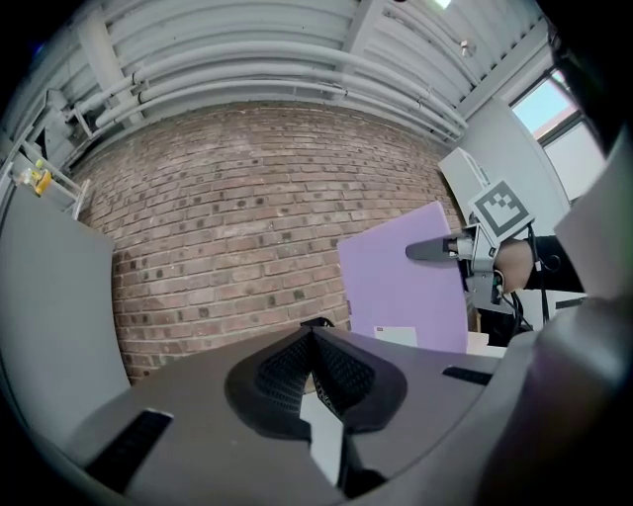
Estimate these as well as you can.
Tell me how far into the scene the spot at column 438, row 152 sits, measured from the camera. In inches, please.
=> 51.8
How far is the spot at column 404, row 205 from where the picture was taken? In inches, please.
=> 32.7
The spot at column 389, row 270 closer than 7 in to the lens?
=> No.
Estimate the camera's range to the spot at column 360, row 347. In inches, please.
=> 2.9
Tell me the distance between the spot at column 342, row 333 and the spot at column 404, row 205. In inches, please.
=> 38.5
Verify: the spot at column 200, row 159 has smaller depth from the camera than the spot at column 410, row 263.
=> No.
